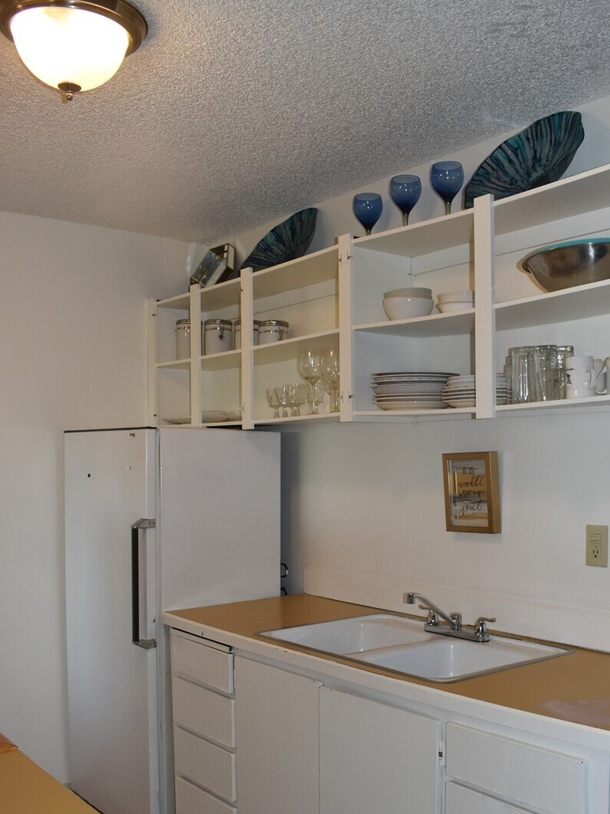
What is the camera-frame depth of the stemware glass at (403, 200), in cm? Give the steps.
Edges: (405, 174), (405, 225)
Physical size across the view ≈ 16.3 cm
Apparent size = 225 − 174 = 51 px
Focal length ≈ 830 px
Depth = focal length × physical size ÷ apparent size = 830 × 16.3 ÷ 51 = 265.3 cm
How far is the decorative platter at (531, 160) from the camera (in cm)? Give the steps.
Edges: (465, 186), (584, 138)
Physical size across the view ≈ 36.0 cm
Apparent size = √((584 − 465)² + (186 − 138)²) = 128 px
Depth = focal length × physical size ÷ apparent size = 830 × 36.0 ÷ 128 = 233.4 cm
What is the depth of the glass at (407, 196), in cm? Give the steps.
Edges: (405, 174), (405, 225)
Physical size across the view ≈ 16.3 cm
Apparent size = 225 − 174 = 51 px
Depth = focal length × physical size ÷ apparent size = 830 × 16.3 ÷ 51 = 265.3 cm
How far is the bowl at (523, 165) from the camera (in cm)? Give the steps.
Edges: (467, 183), (584, 137)
Physical size across the view ≈ 35.3 cm
Apparent size = √((584 − 467)² + (183 − 137)²) = 126 px
Depth = focal length × physical size ÷ apparent size = 830 × 35.3 ÷ 126 = 232.5 cm
